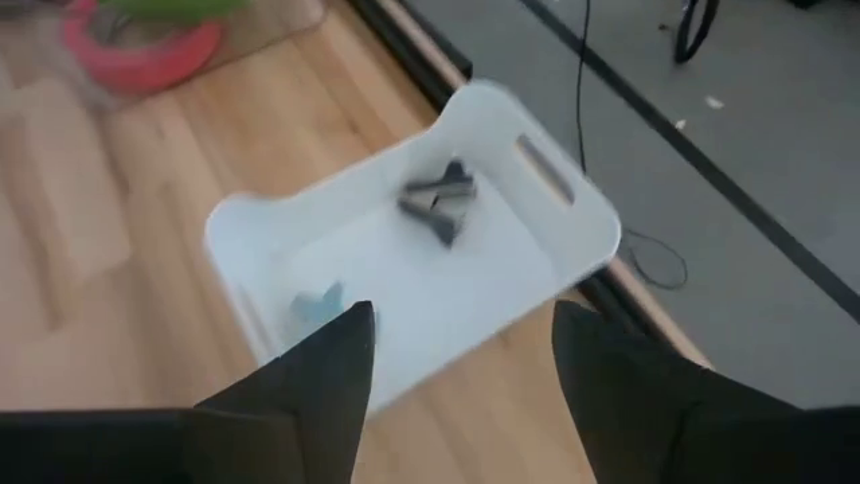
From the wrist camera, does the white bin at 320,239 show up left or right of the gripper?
Left.
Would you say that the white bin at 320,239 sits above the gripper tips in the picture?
Yes.
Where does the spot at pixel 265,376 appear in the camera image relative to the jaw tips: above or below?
Below.
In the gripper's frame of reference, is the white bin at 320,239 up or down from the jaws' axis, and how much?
5.0 centimeters down.
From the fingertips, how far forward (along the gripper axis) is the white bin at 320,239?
19.6 centimeters.
